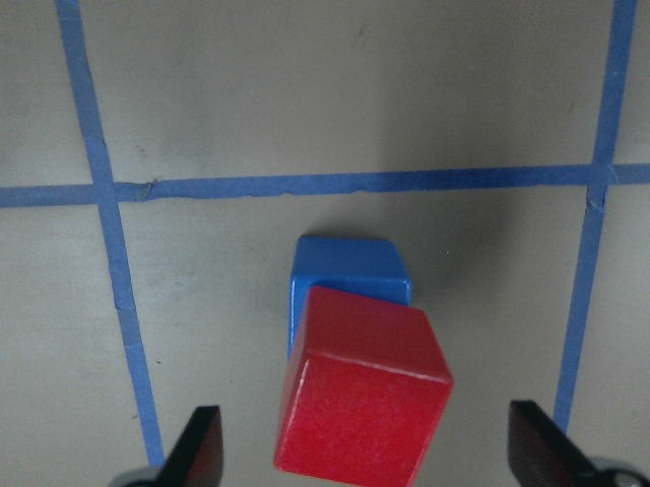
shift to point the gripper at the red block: right 0.1 cm, up 1.5 cm
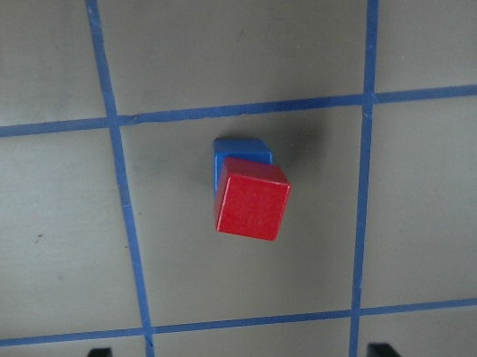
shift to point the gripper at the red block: right 2.2 cm, up 4.4 cm
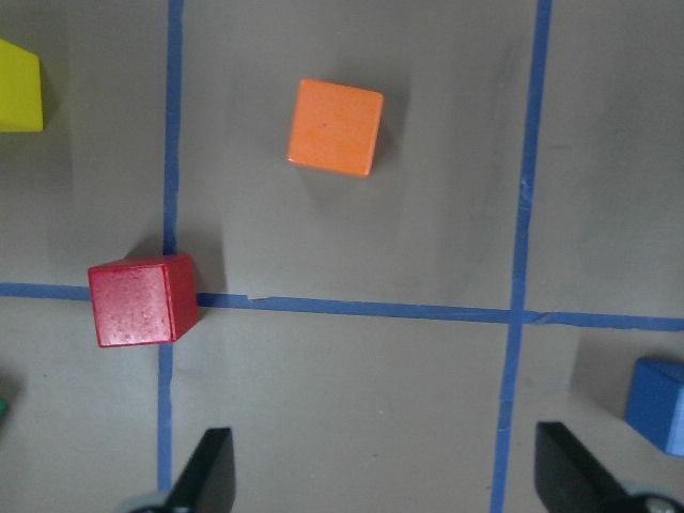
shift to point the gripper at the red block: left 13.3 cm, up 1.8 cm
